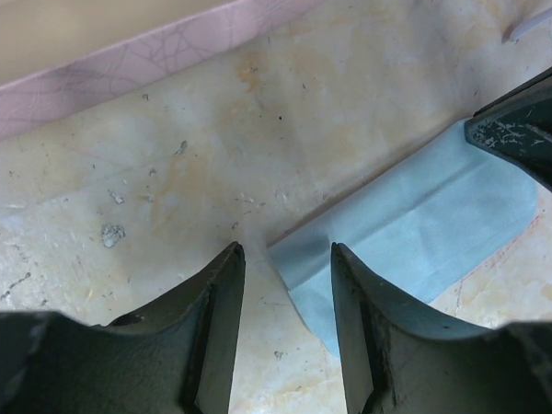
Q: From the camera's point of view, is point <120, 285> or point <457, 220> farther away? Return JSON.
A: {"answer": "point <457, 220>"}
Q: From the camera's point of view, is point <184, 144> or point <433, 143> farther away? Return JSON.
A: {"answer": "point <433, 143>"}
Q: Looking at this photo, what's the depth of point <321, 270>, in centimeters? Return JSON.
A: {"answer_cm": 16.2}
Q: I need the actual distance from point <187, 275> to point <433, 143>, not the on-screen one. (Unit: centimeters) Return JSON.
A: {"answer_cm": 12.7}
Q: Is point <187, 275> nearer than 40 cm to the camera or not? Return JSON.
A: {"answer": true}
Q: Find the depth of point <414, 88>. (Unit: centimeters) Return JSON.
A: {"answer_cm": 16.1}
